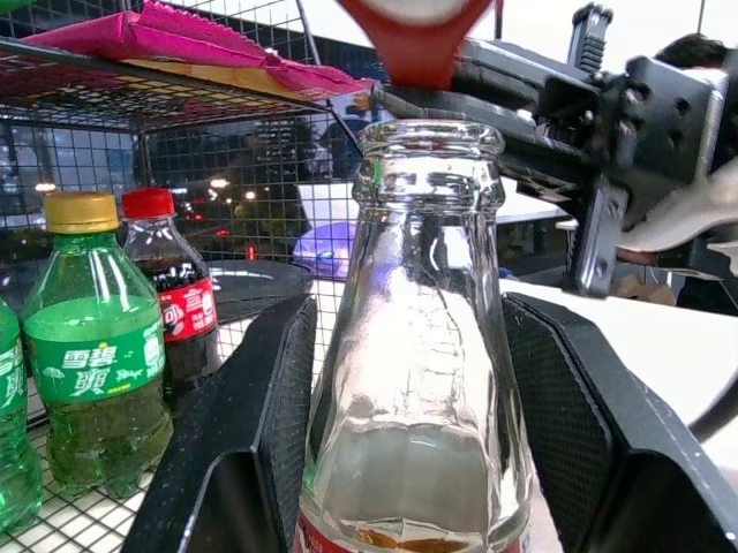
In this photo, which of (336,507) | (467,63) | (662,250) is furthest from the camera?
(662,250)

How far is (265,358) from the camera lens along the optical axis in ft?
0.252

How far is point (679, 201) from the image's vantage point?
6.06 inches

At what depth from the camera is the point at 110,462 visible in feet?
0.771

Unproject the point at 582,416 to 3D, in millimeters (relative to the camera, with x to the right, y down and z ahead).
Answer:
(31, 21, 66)

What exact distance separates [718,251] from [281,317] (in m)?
0.168

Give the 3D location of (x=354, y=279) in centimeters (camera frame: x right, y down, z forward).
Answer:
(-0.3, 0.1, 9.4)

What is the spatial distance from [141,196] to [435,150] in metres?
0.242

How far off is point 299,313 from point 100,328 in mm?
167

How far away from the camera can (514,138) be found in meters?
0.141

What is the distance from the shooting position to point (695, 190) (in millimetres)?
150

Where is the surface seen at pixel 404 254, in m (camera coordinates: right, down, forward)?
(0.006, -0.004, 0.089)

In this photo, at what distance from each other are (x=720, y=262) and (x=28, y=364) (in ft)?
1.056

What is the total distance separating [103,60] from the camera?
0.166 m

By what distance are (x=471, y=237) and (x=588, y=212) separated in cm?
8.2

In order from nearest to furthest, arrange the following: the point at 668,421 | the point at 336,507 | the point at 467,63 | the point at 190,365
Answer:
1. the point at 668,421
2. the point at 336,507
3. the point at 467,63
4. the point at 190,365

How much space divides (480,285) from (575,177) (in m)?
0.088

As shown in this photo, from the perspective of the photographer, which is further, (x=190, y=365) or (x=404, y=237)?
(x=190, y=365)

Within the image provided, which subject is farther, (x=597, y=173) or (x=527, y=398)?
(x=597, y=173)

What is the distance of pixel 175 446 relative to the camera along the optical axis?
0.060 meters

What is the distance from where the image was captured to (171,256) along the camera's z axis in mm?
283

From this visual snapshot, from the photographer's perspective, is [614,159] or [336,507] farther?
[614,159]

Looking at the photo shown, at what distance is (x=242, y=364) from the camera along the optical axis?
7.5 cm
